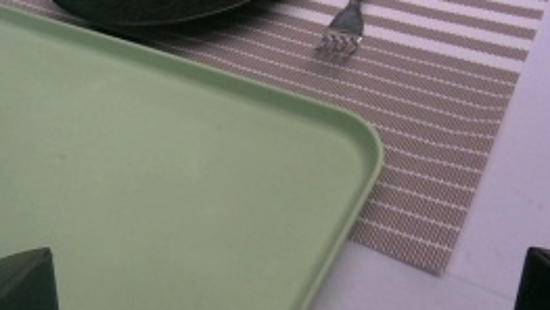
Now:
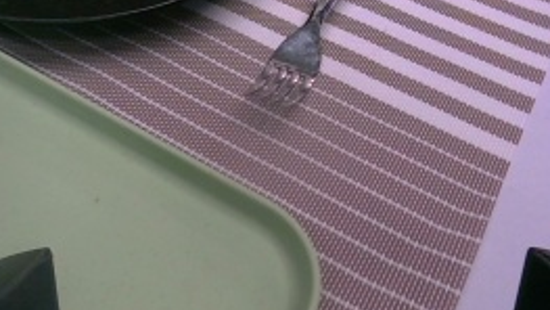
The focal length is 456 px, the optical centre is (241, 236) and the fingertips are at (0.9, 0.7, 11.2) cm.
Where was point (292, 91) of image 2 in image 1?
[345, 48]
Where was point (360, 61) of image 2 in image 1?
[394, 24]
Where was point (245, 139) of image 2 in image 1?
[315, 82]
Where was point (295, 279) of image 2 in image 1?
[365, 155]
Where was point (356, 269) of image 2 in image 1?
[407, 149]
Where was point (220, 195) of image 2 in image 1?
[304, 113]
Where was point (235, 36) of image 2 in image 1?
[298, 21]
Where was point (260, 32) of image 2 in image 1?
[316, 16]
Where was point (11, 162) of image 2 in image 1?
[155, 112]
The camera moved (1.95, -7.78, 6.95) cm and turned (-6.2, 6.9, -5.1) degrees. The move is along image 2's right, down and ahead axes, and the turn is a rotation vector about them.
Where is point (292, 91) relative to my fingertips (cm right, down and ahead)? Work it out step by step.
In image 1: (345, 48)
Lens distortion: small
Without the rotation = (345, 48) rotated by (6.2, -6.9, 5.1) degrees = (311, 1)
Shift in y = 1 - 91 = -90 px
Pixels from centre = 1 - 236 = -235 px
Depth = (focal length * move down - pixels from centre * move ahead) / shift = (456 * (-7.78) - (-235) * 6.95) / (-90) = (-3547.68 - (-1633.25)) / (-90) = -1914.43 / (-90) = 21.3 cm
Right of the camera = (x - centre x) * depth / focal length = (292 - 241) * 21.3 / 456 = 2.4 cm
Down from the camera = (y - centre y) * depth / focal length = (91 - 236) * 21.3 / 456 = -6.8 cm
Offset = (right, down, depth) - fingertips = (2.4, -6.8, 21.3) - (0.9, 0.7, 11.2) = (1.5, -7.5, 10.1) cm
Between the fingers? no
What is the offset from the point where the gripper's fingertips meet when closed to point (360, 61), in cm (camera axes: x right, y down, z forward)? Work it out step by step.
In image 1: (394, 24)
Lens distortion: small
Without the rotation = (394, 24) rotated by (6.2, -6.9, 5.1) degrees = (362, -18)
Shift in y = -18 - 61 = -79 px
Pixels from centre = -18 - 236 = -254 px
Depth = (focal length * move down - pixels from centre * move ahead) / shift = (456 * (-7.78) - (-254) * 6.95) / (-79) = (-3547.68 - (-1765.3)) / (-79) = -1782.38 / (-79) = 22.6 cm
Right of the camera = (x - centre x) * depth / focal length = (360 - 241) * 22.6 / 456 = 5.9 cm
Down from the camera = (y - centre y) * depth / focal length = (61 - 236) * 22.6 / 456 = -8.7 cm
Offset = (right, down, depth) - fingertips = (5.9, -8.7, 22.6) - (0.9, 0.7, 11.2) = (5.0, -9.4, 11.4) cm
Between the fingers? no
